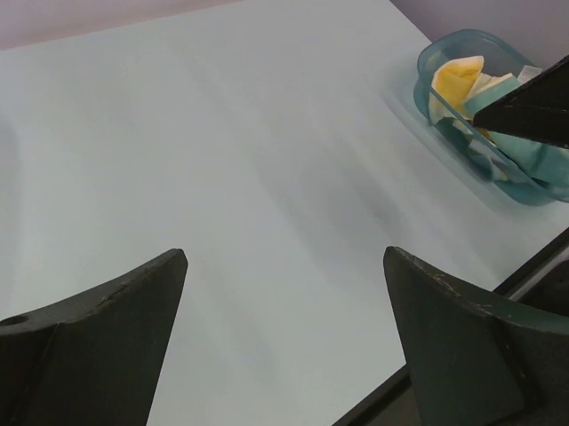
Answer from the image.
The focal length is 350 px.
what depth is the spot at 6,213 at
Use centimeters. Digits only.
42.2
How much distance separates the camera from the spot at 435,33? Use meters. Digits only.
0.802
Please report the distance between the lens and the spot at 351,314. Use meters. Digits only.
0.450
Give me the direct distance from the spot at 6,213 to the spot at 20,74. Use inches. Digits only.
9.5
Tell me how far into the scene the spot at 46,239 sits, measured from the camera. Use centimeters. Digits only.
41.8
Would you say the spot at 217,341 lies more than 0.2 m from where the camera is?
yes
